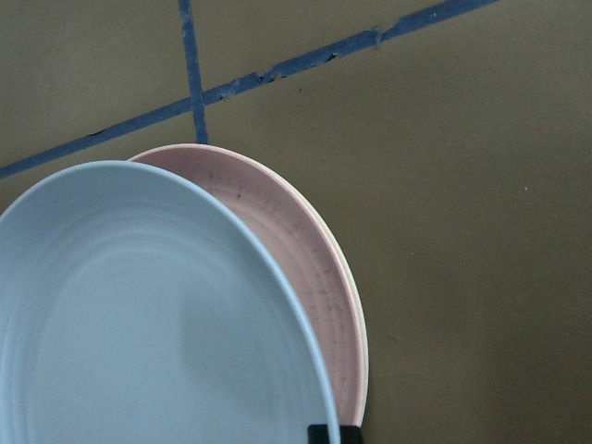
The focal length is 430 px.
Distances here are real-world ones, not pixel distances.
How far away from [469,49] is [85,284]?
22.8cm

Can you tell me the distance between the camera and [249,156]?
0.884 ft

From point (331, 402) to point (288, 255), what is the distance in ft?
0.32

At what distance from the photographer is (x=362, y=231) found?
0.778 ft

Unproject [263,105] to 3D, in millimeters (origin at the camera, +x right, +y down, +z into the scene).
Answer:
(-21, -72, 267)

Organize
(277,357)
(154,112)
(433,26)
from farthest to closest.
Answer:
(154,112), (433,26), (277,357)

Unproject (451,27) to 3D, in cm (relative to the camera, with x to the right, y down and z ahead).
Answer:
(8.1, -10.1, 22.3)

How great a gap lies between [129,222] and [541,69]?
20.9cm

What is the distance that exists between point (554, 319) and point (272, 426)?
0.14 meters

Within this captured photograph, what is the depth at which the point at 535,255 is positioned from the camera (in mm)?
203

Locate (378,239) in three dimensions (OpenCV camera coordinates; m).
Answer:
(0.045, 0.010, 0.233)

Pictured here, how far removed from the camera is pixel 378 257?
233 mm

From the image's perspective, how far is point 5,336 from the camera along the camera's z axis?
0.23 meters

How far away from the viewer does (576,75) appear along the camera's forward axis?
19.9cm

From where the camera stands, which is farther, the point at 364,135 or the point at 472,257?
the point at 364,135

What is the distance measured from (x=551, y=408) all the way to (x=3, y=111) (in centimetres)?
45.8

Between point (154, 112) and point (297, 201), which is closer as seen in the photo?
point (297, 201)

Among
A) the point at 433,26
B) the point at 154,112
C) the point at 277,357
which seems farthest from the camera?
the point at 154,112

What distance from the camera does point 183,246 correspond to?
19.1cm

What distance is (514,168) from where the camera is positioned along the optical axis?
0.684 ft

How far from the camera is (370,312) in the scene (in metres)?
0.23

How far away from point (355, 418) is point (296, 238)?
0.309 ft
